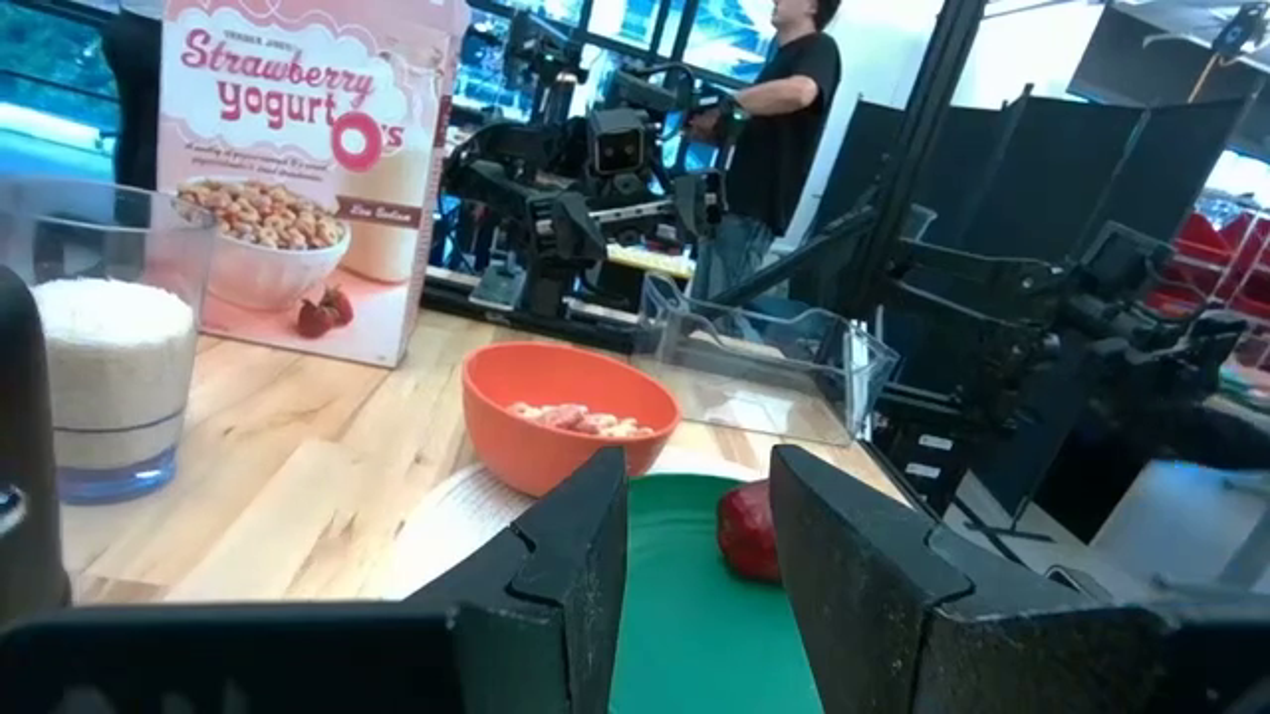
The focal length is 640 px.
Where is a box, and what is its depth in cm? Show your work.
Position in the image: (306, 92)
Opposite edges: (159, 171), (437, 183)
Span in pixels = sqrt((437 - 159)^2 + (183 - 171)^2) = 278 px
Physical span ≈ 20.7 cm
Depth = focal length * physical span / span in pixels = 640 * 20.7 / 278 = 47.7 cm
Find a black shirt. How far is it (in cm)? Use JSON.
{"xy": [778, 139], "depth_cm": 232.0}
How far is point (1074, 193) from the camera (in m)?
2.93
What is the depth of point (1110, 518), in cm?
301.0
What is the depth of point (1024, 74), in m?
3.75
